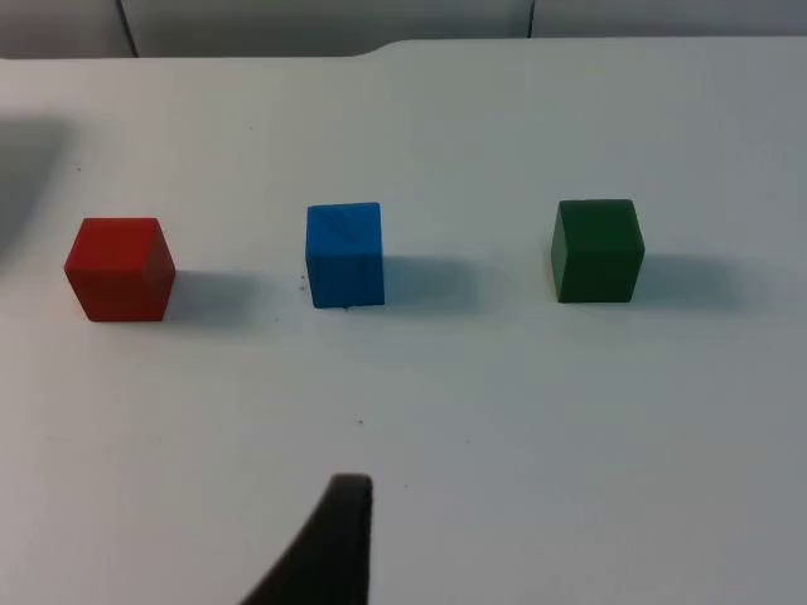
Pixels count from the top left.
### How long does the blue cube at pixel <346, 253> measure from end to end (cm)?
7.0

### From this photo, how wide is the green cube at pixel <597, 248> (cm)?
6.4

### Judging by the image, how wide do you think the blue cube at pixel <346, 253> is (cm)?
4.9

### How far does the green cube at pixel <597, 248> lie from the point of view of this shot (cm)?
49.0

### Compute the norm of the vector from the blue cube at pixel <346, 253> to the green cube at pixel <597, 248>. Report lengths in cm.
16.0

